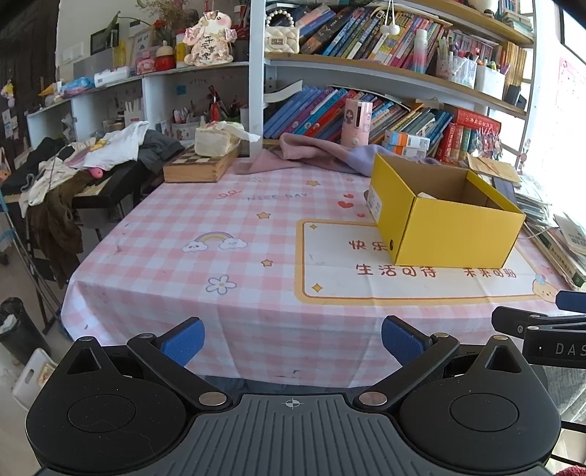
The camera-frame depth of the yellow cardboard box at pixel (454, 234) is 14.3 inches.
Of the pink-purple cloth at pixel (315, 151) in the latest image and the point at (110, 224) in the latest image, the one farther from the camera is the point at (110, 224) in the latest image.
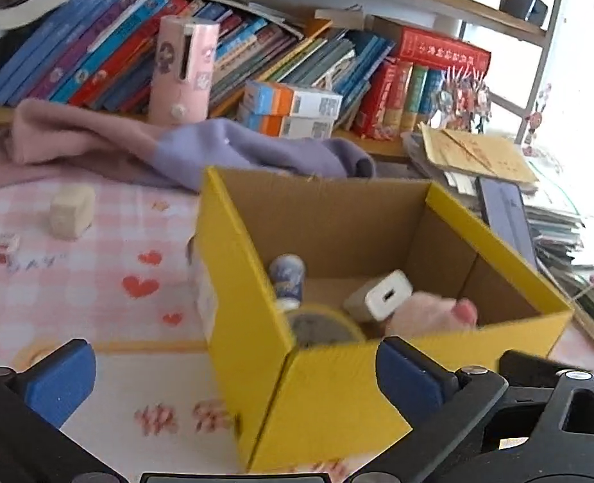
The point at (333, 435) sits 11.1 inches from the camera.
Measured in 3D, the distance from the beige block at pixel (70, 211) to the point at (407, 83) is 26.4 inches.
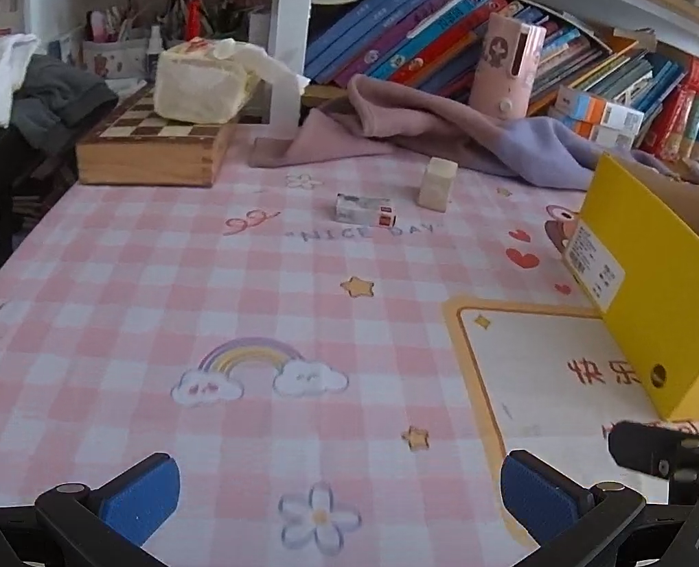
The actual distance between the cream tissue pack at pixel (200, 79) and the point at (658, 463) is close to 19.6 inches.
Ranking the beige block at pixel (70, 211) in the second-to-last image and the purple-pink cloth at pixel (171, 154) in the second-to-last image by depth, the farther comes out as the purple-pink cloth.
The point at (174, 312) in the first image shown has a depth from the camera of 13.3 inches.
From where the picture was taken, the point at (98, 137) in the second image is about 21.4 inches away.
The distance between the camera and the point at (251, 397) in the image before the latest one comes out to 10.7 inches.
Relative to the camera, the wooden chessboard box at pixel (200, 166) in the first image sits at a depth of 23.9 inches.
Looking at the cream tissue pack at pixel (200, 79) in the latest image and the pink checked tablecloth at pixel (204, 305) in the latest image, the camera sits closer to the pink checked tablecloth.
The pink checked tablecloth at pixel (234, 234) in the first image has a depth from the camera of 17.8 inches.
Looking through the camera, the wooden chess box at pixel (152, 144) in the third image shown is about 18.2 inches away.
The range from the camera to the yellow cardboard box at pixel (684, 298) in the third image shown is 12.0 inches.
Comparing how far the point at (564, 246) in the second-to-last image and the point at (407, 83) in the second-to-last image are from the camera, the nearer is the point at (564, 246) in the second-to-last image.
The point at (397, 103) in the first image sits 29.1 inches from the camera.
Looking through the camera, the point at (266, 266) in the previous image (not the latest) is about 18.1 inches away.
